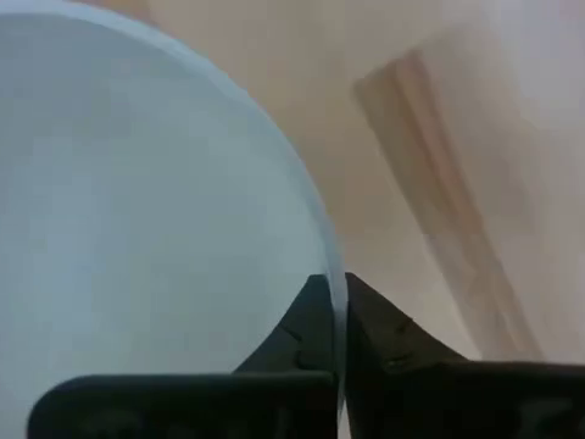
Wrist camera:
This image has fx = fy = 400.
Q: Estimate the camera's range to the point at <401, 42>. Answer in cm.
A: It's roughly 12.2 centimetres from the lens.
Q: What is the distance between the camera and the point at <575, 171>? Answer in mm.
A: The depth is 121 millimetres.
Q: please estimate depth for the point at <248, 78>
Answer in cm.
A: About 13.7 centimetres from the camera.
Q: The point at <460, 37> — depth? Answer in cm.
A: It's about 11.7 centimetres away.
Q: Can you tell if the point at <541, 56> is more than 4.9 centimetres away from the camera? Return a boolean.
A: true
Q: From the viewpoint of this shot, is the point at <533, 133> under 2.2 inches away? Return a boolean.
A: false
